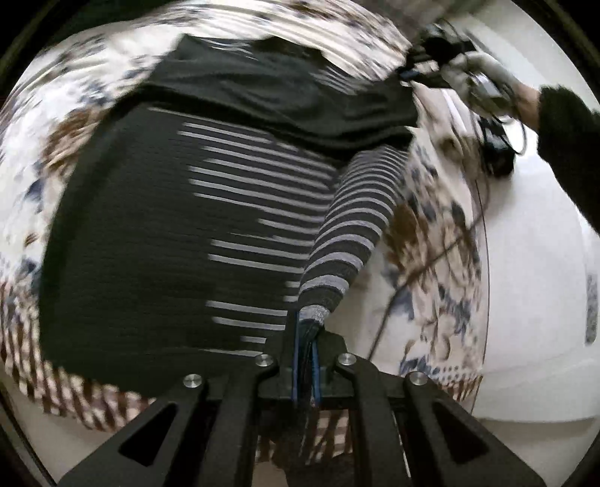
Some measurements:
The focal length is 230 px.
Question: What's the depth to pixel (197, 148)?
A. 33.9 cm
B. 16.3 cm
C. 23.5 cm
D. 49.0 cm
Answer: C.

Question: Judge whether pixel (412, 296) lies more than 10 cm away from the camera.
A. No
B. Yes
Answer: B.

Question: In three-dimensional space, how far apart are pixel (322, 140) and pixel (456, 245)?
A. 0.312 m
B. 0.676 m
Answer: A.

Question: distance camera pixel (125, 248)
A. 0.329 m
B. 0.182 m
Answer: B.

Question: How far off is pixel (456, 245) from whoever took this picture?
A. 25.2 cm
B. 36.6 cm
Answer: B.

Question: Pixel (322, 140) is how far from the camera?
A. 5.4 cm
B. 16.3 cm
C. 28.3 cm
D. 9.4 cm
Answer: C.

